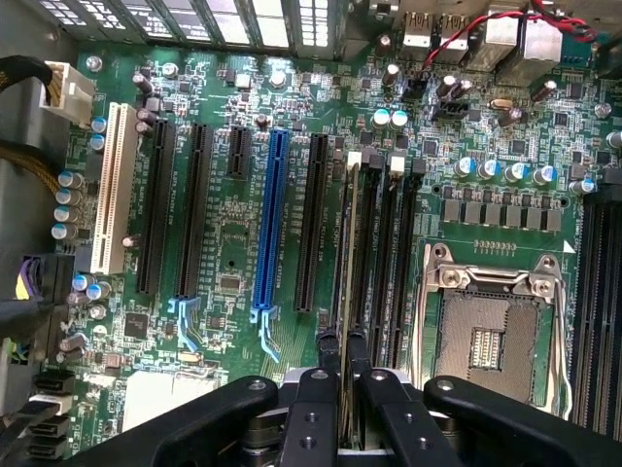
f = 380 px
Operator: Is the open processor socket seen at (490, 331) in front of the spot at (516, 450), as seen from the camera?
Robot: Nope
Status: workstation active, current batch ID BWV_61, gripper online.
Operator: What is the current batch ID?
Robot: The current batch ID is BWV_61.
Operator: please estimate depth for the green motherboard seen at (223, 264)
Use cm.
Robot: 20.1
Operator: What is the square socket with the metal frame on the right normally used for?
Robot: Holding a computer processor
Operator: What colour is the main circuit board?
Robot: Green
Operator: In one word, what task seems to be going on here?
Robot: Assembly
